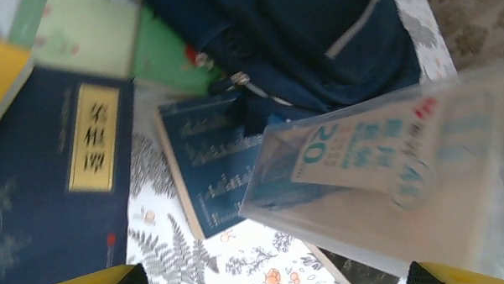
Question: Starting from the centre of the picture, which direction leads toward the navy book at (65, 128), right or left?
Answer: left

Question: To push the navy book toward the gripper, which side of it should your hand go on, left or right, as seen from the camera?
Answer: left

